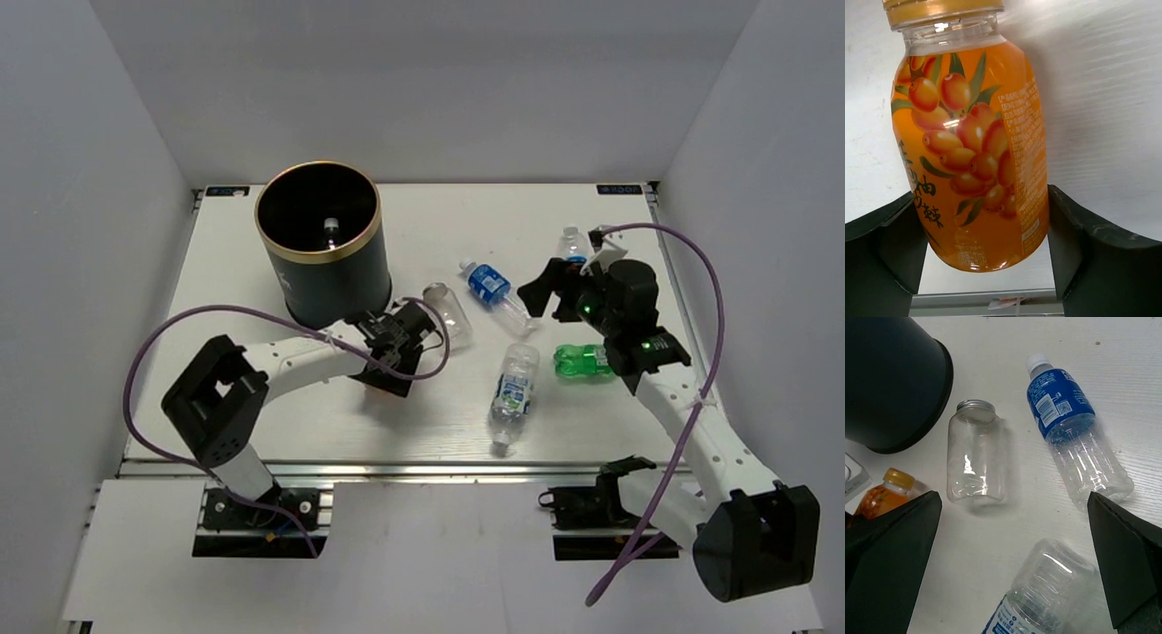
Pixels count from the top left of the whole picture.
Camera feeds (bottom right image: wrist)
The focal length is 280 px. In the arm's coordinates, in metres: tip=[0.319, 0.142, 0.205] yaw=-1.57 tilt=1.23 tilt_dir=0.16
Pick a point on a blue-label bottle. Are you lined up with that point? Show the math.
Blue-label bottle: at (1071, 433)
Spot straight below the gripper: (1086, 530)
Offset right in the image: about 0.002 m
Offset up in the image: about 0.096 m
Image right, in the arm's axes = (cos(yaw), sin(yaw)) = (cos(-1.57), sin(-1.57)) = (0.001, -1.000)
Image up, in the arm's axes = (-sin(yaw), cos(yaw)) = (1.000, 0.001)
Move = offset right * image right + offset up * image up = 0.002 * (0.001, -1.000) + 0.096 * (1.000, 0.001) = (0.096, -0.002) m
Target = tip + move = (0.319, 0.142) + (0.096, -0.002) = (0.415, 0.140) m
Distance to move = sqrt(0.096^2 + (-0.002)^2) = 0.096 m
Lined up (within 0.02 m)? 0.096 >= 0.02, so no
